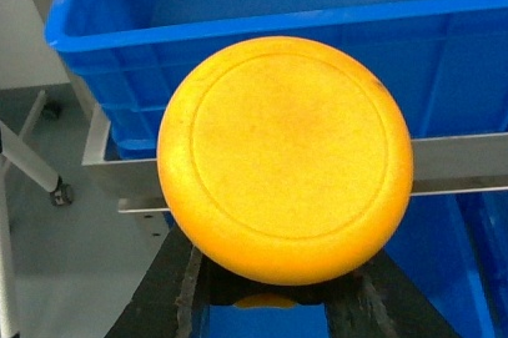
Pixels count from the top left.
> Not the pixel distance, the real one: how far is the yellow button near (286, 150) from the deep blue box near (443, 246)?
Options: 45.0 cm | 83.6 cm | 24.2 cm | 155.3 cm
83.6 cm
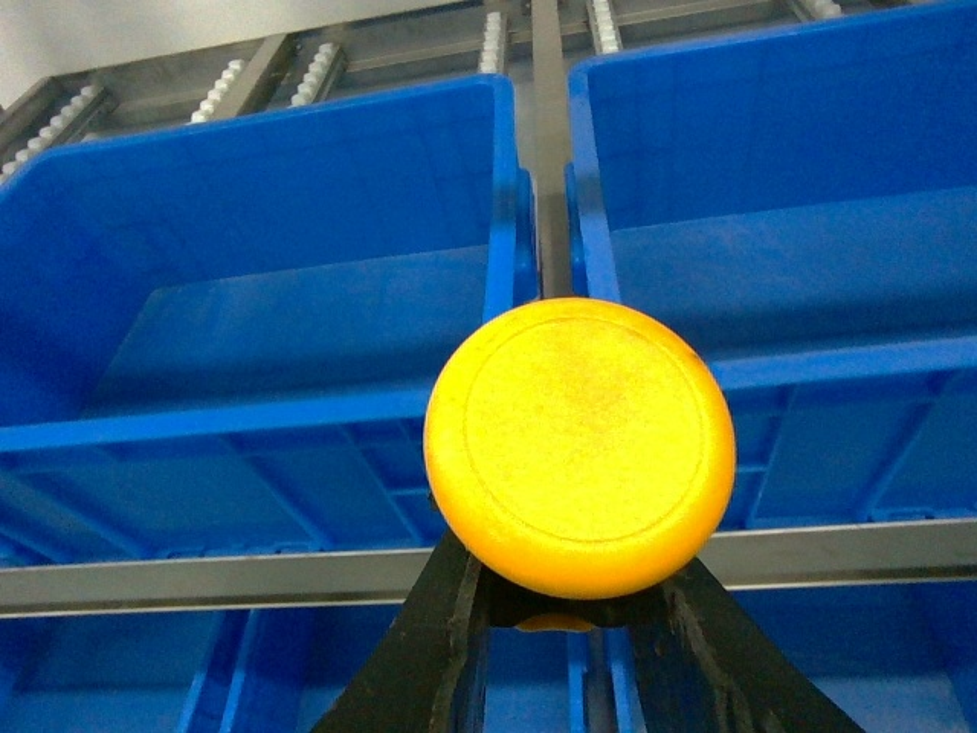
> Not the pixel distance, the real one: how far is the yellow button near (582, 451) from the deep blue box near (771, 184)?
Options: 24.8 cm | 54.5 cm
54.5 cm
